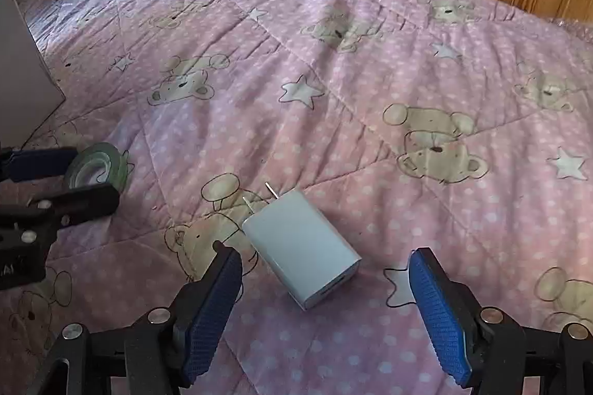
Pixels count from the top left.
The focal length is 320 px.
* **grip width for the white plug:** 2.9 cm
* **camera-to-tape roll distance:** 16.1 cm
